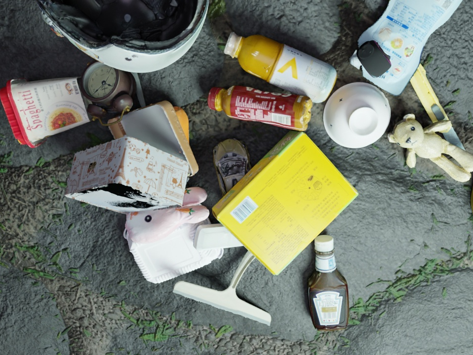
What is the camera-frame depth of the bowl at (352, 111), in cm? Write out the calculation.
Edges: (323, 115), (390, 115)
Physical size across the line of sight: about 11.7 cm
Apparent size = 390 - 323 = 67 px
Focal length: about 450 px
Depth = focal length * physical size / apparent size = 450 * 11.7 / 67 = 78.6 cm
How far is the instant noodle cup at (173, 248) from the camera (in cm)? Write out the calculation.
Edges: (129, 252), (209, 220)
Physical size across the line of sight: about 16.7 cm
Apparent size = sqrt((209 - 129)^2 + (252 - 220)^2) = 86 px
Depth = focal length * physical size / apparent size = 450 * 16.7 / 86 = 87.4 cm
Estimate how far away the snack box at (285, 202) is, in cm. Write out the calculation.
Edges: (242, 244), (327, 158)
Physical size across the line of sight: about 21.5 cm
Apparent size = sqrt((327 - 242)^2 + (244 - 158)^2) = 121 px
Depth = focal length * physical size / apparent size = 450 * 21.5 / 121 = 80.0 cm
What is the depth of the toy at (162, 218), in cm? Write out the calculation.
Edges: (124, 232), (207, 196)
Physical size across the line of sight: about 16.5 cm
Apparent size = sqrt((207 - 124)^2 + (232 - 196)^2) = 90 px
Depth = focal length * physical size / apparent size = 450 * 16.5 / 90 = 82.5 cm
